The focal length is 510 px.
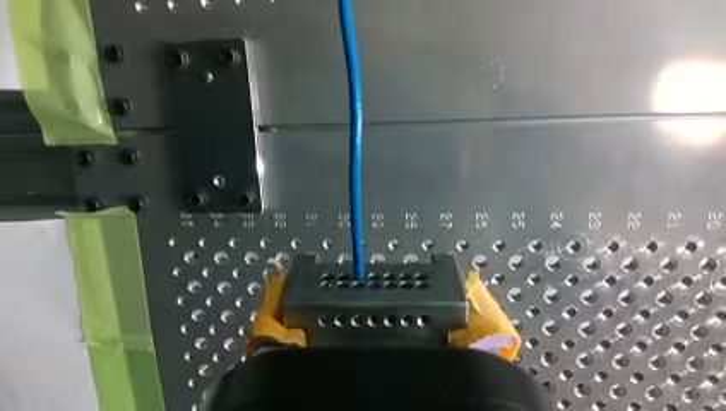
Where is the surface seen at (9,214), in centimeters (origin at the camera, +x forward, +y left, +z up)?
(34.2, 23.5, 0.3)

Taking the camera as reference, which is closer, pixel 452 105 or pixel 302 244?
pixel 452 105

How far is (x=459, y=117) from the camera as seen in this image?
0.919 ft

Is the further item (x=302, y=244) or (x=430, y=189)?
(x=302, y=244)

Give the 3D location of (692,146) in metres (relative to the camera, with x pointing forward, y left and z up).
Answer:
(0.266, -0.168, 0.038)

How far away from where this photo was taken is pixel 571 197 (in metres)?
0.28

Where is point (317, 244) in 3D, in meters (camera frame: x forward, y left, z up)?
(0.312, 0.029, -0.015)

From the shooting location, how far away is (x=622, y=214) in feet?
0.92

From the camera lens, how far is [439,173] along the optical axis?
290 mm

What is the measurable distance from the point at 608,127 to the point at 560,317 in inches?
4.32

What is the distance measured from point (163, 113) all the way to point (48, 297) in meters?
0.16

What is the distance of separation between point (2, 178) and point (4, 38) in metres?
0.09

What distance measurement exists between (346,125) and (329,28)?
0.05 meters

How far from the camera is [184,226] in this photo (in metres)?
0.32

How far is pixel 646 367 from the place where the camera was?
0.30 meters

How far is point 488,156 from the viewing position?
283mm

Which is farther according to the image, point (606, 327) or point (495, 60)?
point (606, 327)

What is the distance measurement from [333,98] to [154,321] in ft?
0.62

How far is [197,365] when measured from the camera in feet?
1.14

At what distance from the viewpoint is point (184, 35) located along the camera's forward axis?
0.29m

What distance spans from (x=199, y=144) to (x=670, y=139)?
0.845 ft
